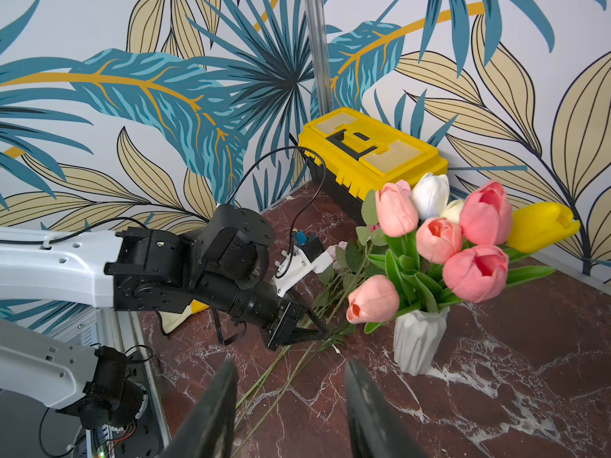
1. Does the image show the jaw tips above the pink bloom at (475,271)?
No
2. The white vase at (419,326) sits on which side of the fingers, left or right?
Right
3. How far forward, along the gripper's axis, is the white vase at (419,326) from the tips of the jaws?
Approximately 17.4cm
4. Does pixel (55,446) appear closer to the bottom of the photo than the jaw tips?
Yes
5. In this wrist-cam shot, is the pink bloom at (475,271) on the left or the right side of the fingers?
Right
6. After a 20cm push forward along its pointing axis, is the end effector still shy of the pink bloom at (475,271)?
No
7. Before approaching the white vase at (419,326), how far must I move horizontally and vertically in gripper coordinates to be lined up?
Right 16.0cm; down 16.1cm
